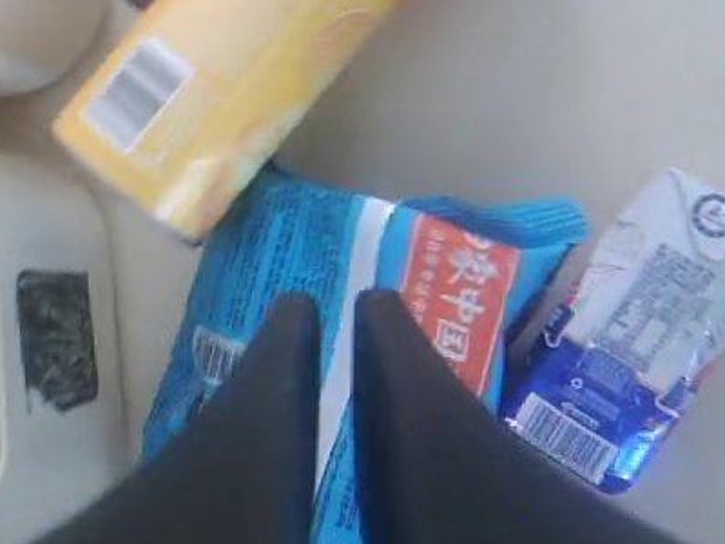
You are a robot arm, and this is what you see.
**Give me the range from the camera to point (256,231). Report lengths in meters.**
0.325m.

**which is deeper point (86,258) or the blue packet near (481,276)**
Point (86,258).

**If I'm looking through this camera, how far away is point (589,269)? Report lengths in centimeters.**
30.0cm.

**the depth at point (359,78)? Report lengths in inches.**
14.5in.

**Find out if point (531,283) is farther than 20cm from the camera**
Yes.

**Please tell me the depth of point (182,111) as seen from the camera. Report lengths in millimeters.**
284mm.

